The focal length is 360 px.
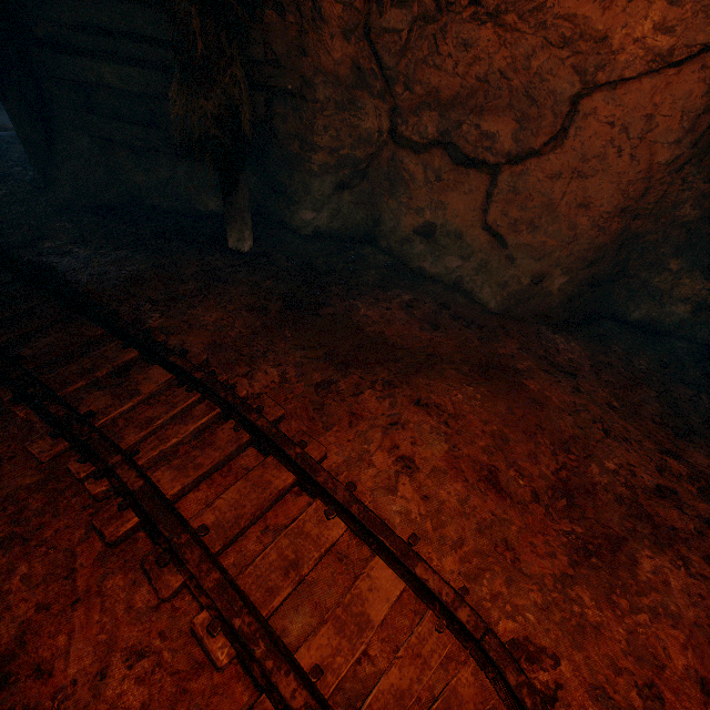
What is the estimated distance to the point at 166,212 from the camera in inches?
190

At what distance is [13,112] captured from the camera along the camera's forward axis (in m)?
4.01

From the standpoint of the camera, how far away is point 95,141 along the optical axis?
433cm

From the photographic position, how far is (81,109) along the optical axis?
418 cm

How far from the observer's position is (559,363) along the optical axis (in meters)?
3.36

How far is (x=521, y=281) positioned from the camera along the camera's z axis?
3721 millimetres

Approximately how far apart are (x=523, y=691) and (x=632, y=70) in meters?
4.07

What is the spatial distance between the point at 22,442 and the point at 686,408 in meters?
5.12

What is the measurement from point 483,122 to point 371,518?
3.61 meters

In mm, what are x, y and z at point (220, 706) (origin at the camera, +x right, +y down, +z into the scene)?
(-555, 1447, 1463)

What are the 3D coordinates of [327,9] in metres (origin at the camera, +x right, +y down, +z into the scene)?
(-0.23, -2.93, 3.01)

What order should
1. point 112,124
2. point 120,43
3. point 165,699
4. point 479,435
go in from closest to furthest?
point 165,699 → point 479,435 → point 120,43 → point 112,124

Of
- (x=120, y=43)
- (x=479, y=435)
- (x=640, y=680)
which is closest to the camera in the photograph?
(x=640, y=680)

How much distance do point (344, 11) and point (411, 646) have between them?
4.47 meters

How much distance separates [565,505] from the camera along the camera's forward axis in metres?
2.33

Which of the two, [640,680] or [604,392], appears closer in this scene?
[640,680]

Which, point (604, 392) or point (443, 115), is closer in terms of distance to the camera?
point (604, 392)

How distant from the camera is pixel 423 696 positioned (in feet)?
4.97

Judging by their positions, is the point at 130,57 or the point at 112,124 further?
the point at 112,124

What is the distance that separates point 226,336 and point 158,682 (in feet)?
7.44

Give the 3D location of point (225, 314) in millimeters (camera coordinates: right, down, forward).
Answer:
(-1200, -376, 3295)

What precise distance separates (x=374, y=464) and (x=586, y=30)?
3607mm

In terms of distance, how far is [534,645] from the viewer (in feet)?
5.39
